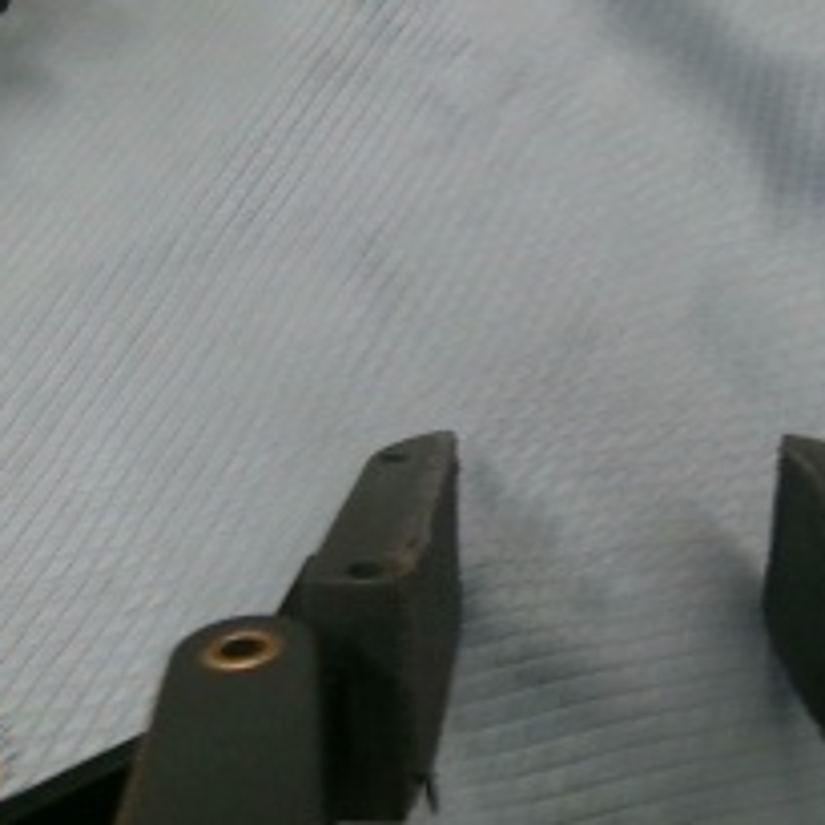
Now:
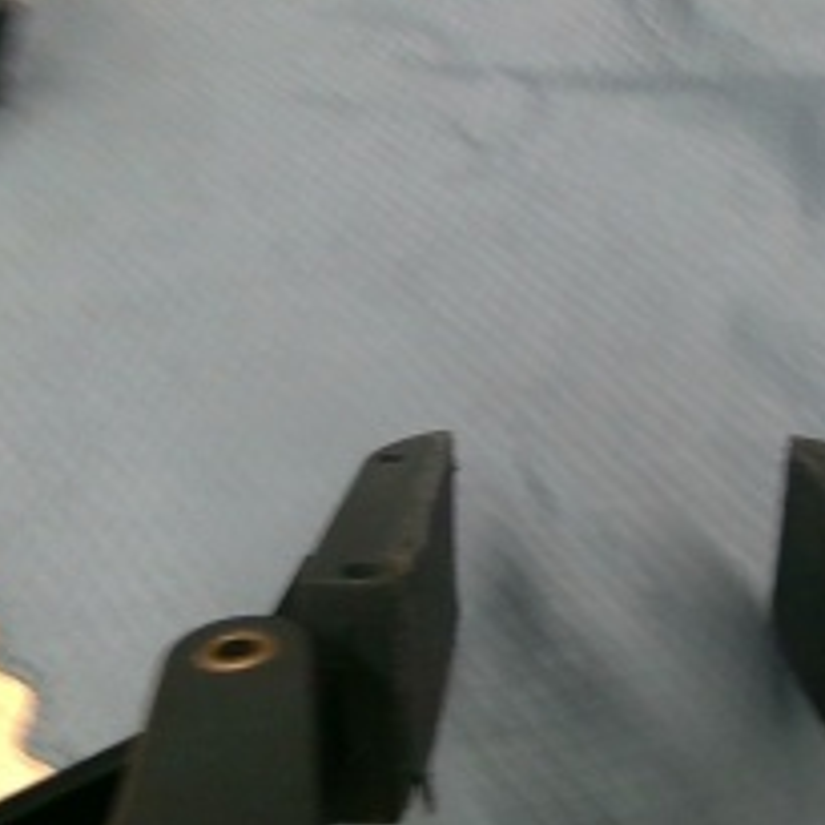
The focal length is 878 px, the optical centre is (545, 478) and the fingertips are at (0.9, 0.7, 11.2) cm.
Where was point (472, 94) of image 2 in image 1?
[451, 61]
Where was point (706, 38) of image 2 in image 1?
[680, 9]
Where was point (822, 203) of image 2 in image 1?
[788, 183]
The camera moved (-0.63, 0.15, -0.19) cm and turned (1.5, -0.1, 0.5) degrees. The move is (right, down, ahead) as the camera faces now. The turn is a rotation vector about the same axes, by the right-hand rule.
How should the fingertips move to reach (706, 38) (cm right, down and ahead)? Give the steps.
Match in image 1: (680, 9)
Lens distortion: small
With the camera's turn undone = (680, 9) rotated by (-1.5, 0.1, -0.5) degrees = (676, 37)
Parallax in x = 676 - 706 = -30 px
Pixels from centre = 676 - 545 = 131 px
Depth = (focal length * move right - pixels from centre * move ahead) / parallax = (878 * (-0.63) - 131 * (-0.19)) / (-30) = (-553.14 - (-24.89)) / (-30) = -528.25 / (-30) = 17.6 cm
Right of the camera = (x - centre x) * depth / focal length = (706 - 545) * 17.6 / 878 = 3.2 cm
Down from the camera = (y - centre y) * depth / focal length = (38 - 478) * 17.6 / 878 = -8.8 cm
From the fingertips = (right, down, depth) - fingertips = (3.2, -8.8, 17.6) - (0.9, 0.7, 11.2) = (2.3, -9.5, 6.4) cm
Would closing now pinch that exact spot? no
